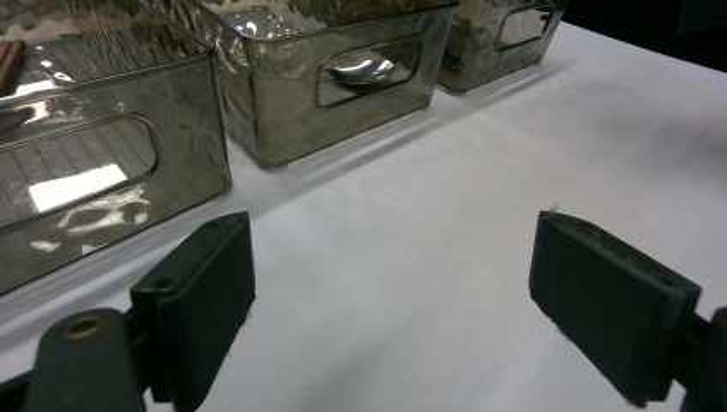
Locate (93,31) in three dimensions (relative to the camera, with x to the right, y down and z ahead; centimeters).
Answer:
(-20.6, -13.3, 28.1)

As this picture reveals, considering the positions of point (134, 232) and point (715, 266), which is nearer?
point (134, 232)

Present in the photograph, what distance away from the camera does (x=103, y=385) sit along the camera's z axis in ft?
0.163

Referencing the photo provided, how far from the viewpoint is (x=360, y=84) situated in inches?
11.68

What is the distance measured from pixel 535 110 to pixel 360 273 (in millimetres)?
229

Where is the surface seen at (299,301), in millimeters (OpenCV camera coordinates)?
(-28, 41, 161)

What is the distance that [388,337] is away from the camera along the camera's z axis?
153 mm

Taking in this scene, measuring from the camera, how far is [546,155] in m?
0.264

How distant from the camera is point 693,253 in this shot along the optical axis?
0.206 metres

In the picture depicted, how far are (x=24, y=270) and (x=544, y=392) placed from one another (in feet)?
0.684

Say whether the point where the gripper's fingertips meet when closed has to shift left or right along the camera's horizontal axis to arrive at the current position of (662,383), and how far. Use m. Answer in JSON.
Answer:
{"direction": "right", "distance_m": 0.042}

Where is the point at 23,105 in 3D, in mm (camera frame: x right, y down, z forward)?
(-107, -32, 116)

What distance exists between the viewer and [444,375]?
14.4cm

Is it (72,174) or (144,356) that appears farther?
(72,174)

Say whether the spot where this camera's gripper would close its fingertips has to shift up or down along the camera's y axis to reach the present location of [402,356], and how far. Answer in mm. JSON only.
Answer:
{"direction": "down", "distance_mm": 52}

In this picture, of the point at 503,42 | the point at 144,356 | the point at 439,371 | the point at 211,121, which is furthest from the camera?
the point at 503,42

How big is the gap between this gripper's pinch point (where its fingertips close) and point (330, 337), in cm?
6.3

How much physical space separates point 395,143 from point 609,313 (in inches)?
7.77

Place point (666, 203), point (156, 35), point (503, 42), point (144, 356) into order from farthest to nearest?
point (503, 42)
point (666, 203)
point (156, 35)
point (144, 356)

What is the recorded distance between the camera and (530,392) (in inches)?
5.58

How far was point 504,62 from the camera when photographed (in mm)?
332

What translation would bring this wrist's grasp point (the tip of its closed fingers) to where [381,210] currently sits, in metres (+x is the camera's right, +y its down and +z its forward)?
(0.000, -0.005, 0.093)

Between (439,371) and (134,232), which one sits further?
(134,232)

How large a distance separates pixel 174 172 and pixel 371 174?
0.356 ft

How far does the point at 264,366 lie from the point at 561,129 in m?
0.275

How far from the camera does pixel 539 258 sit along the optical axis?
89 mm

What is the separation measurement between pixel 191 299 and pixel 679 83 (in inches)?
20.03
